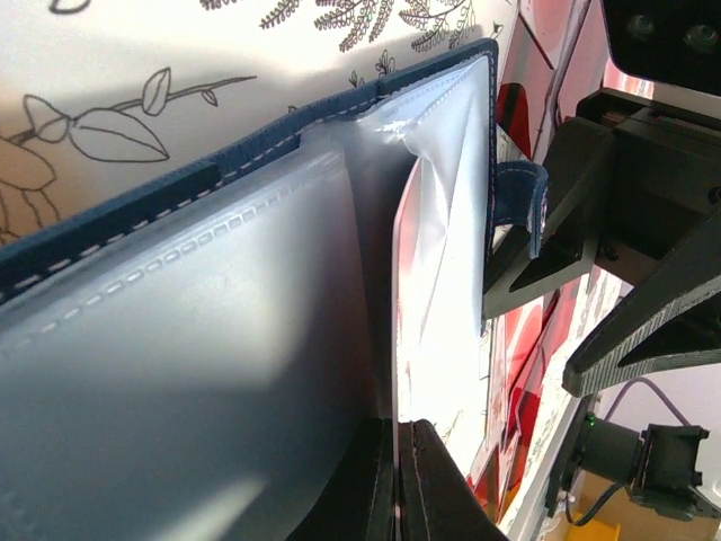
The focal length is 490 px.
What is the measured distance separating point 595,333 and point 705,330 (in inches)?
2.11

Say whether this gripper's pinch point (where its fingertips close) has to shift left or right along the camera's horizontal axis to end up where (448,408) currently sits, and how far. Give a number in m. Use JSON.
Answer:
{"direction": "right", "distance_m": 0.025}

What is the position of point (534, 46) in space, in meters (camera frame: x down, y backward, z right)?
(-0.078, -0.167, 0.061)

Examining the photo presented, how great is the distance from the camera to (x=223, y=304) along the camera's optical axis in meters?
0.071

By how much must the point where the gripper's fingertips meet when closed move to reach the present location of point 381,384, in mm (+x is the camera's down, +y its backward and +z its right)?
(-6, -25, -2)

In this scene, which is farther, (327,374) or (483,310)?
(483,310)

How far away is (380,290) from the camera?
11.0 cm

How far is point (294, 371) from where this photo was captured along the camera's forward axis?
9.2 cm

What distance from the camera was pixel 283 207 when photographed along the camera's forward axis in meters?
0.077

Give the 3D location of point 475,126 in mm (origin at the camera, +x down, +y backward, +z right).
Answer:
(-37, -123, 30)

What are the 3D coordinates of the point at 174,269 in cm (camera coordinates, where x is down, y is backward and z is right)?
(0.0, -6.3, -2.4)

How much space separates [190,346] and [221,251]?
14 mm

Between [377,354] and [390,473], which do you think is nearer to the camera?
[390,473]

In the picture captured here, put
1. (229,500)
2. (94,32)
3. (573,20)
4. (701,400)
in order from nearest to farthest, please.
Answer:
1. (94,32)
2. (229,500)
3. (573,20)
4. (701,400)

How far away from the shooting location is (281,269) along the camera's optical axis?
0.081 m

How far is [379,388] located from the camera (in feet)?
0.391

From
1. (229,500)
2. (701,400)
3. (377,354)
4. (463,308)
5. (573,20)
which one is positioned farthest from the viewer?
(701,400)

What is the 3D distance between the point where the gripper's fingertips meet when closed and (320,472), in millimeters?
18

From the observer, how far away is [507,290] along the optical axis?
0.167m

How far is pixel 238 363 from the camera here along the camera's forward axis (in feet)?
0.257

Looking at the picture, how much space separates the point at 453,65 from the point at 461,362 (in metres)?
0.101

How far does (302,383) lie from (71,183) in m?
0.054

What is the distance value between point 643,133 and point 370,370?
12.7 centimetres

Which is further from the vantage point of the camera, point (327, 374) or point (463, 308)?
point (463, 308)

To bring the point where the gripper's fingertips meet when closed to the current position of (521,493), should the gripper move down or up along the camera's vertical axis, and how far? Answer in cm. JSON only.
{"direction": "down", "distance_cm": 13.8}

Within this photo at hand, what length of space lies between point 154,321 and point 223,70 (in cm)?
3.5

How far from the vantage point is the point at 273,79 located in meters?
0.076
